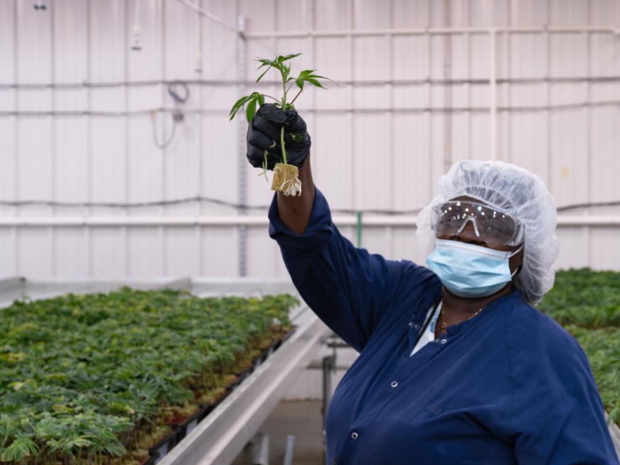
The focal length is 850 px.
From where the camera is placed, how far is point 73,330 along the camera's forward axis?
488 cm

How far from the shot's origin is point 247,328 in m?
4.66

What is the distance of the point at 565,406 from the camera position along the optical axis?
1608 mm

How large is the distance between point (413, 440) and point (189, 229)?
942cm

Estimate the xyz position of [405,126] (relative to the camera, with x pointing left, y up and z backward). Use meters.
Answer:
(-1.22, 1.35, -10.86)

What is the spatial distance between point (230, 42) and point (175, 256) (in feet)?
9.27

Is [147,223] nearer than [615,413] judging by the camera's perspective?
No

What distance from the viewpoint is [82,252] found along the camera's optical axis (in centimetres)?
1100

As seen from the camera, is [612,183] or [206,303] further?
[612,183]

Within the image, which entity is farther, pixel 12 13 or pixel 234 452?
pixel 12 13

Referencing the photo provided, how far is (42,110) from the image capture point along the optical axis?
1113cm

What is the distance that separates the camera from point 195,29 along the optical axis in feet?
35.9

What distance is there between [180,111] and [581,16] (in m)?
5.21

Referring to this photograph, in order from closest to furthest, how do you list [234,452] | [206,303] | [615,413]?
[615,413]
[234,452]
[206,303]

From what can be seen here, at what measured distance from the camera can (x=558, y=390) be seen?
163 cm

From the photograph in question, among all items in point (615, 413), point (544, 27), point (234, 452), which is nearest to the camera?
point (615, 413)

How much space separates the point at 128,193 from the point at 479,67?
187 inches

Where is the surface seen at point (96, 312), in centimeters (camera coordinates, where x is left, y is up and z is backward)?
(136, -51, -544)

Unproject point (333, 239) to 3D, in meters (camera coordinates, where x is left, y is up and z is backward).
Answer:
(-0.05, -0.01, -1.93)

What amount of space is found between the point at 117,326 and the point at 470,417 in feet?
11.5

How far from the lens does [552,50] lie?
35.3ft

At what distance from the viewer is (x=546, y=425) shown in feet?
5.21

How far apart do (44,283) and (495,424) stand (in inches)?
303
